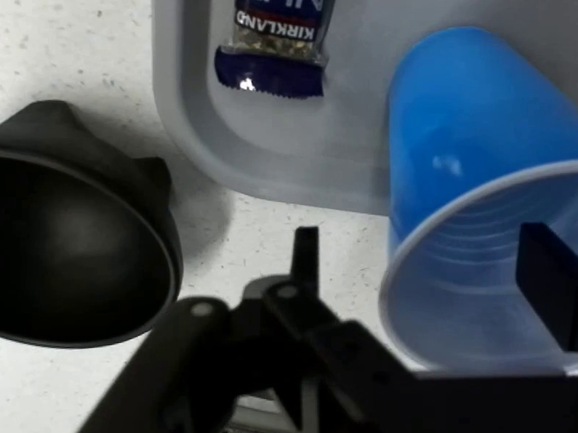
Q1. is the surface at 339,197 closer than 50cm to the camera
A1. Yes.

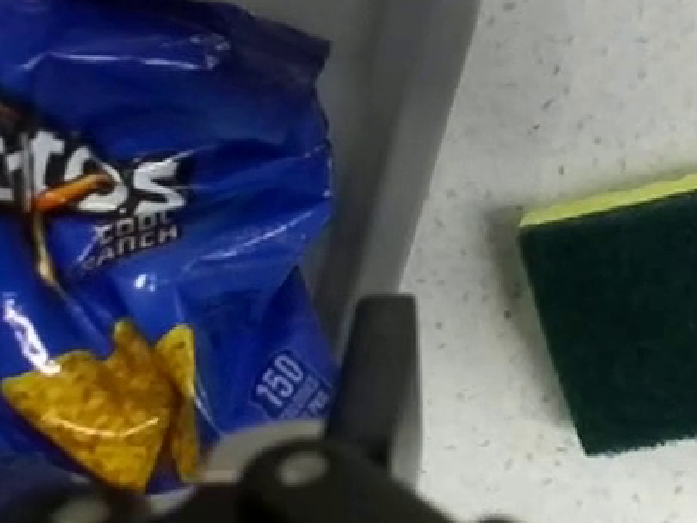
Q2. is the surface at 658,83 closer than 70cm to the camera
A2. Yes.

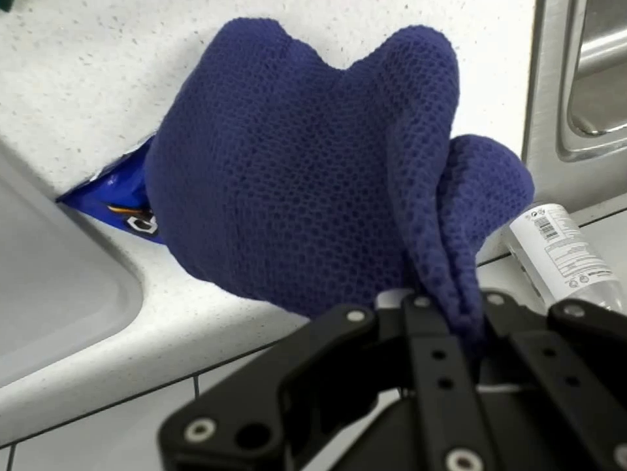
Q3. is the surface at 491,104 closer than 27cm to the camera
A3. No.

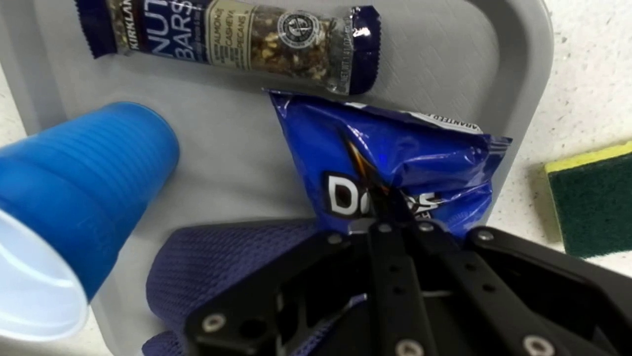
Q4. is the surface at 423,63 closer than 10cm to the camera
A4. No.

